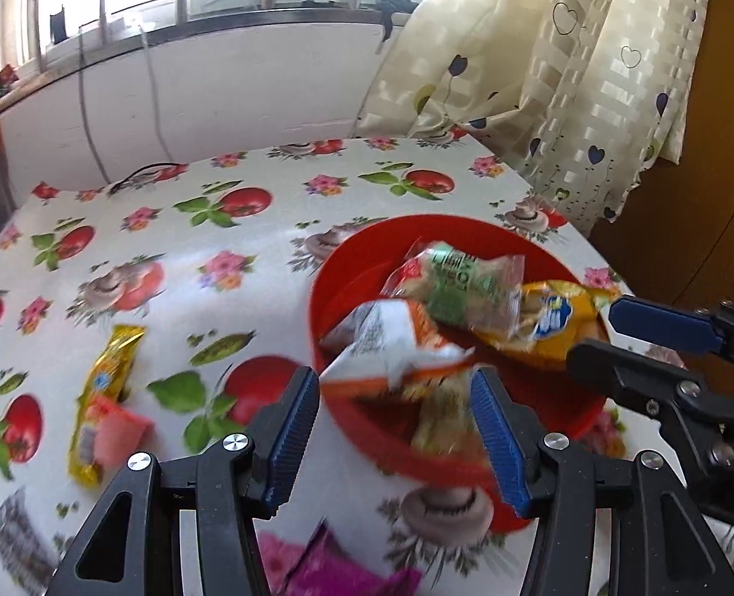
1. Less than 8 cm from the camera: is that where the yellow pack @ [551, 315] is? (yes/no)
No
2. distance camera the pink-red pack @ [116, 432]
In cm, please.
Approximately 16.0 cm
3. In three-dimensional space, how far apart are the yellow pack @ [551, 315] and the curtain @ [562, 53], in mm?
Approximately 430 mm
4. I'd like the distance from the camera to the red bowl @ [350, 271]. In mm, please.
Approximately 276 mm
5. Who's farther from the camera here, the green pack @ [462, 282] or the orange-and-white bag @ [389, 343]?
The green pack
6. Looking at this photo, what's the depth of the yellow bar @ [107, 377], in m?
Approximately 0.193 m
